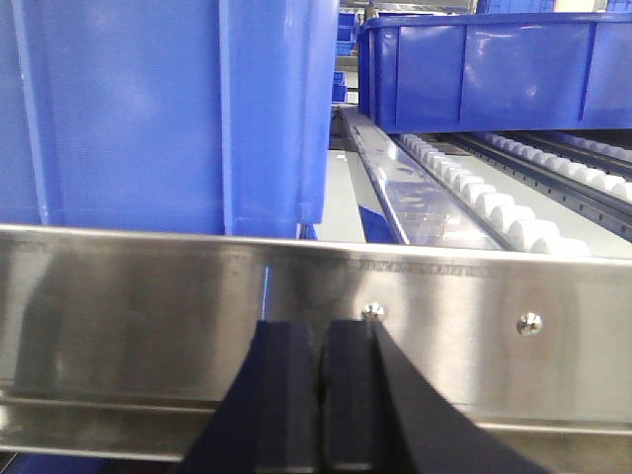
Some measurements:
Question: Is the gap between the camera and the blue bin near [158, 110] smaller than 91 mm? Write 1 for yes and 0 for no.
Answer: 0

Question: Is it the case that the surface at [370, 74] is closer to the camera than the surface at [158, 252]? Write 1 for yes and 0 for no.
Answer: 0

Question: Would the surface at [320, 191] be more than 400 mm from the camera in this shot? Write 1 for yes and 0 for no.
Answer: 0

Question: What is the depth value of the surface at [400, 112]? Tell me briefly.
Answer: 735 mm, roughly.

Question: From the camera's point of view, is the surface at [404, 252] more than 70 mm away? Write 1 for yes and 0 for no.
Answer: 1

